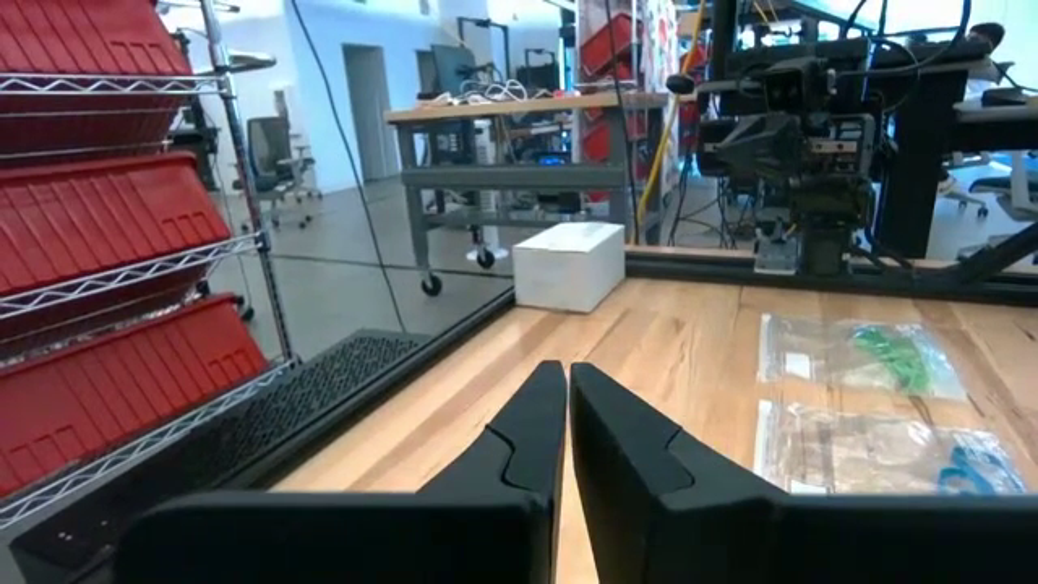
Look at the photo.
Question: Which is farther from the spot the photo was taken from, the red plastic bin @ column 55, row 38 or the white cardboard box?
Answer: the red plastic bin

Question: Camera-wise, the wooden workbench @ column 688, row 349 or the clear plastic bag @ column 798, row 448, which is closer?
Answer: the clear plastic bag

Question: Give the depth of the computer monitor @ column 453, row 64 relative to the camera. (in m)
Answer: 3.950 metres

